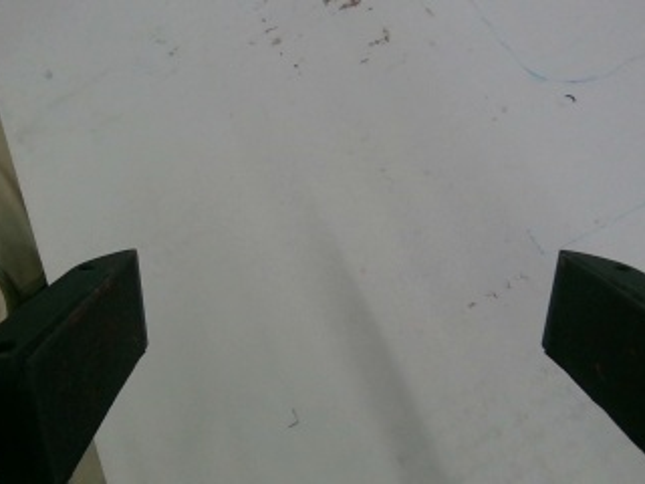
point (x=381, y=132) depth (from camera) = 25 cm
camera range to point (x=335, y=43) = 27 cm
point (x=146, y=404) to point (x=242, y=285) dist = 8 cm
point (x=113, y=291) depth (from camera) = 8 cm
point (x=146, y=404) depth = 22 cm
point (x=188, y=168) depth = 25 cm
